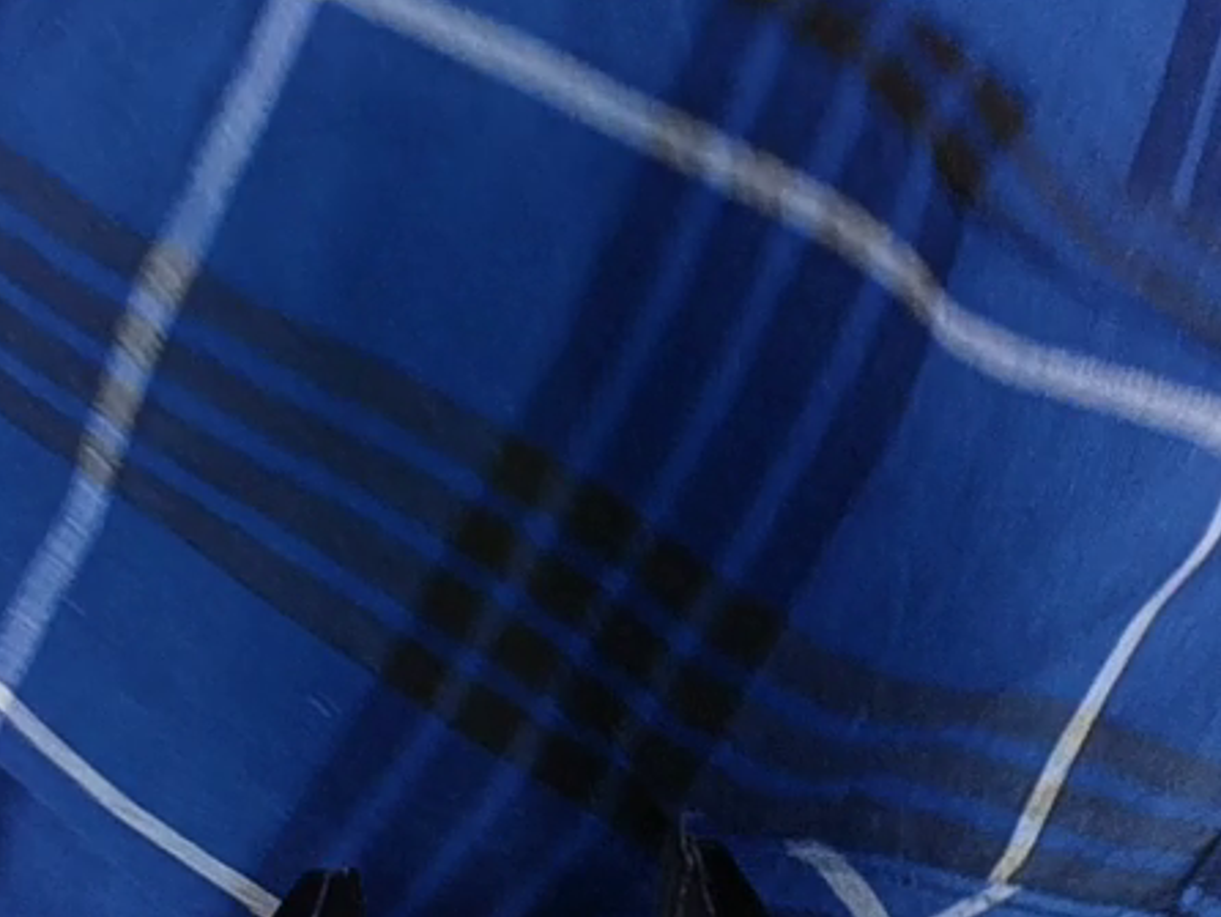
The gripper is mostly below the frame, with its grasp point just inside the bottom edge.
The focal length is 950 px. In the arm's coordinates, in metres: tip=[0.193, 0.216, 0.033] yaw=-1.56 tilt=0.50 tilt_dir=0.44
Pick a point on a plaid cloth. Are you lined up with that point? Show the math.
Plaid cloth: at (439, 338)
Going straight down, the gripper lands at: (505, 868)
Offset right in the image ≈ -0.007 m
Offset up in the image ≈ 0.062 m
Image right, in the arm's axes = (cos(yaw), sin(yaw)) = (cos(-1.56), sin(-1.56)) = (0.011, -1.000)
Image up, in the arm's axes = (-sin(yaw), cos(yaw)) = (1.000, 0.011)
Move = offset right * image right + offset up * image up = -0.007 * (0.011, -1.000) + 0.062 * (1.000, 0.011) = (0.062, 0.008) m
Goal = tip + move = (0.193, 0.216) + (0.062, 0.008) = (0.255, 0.224) m
Distance to move = sqrt(0.062^2 + 0.008^2) = 0.063 m
Lined up (within 0.02 m)? 0.063 >= 0.02, so no
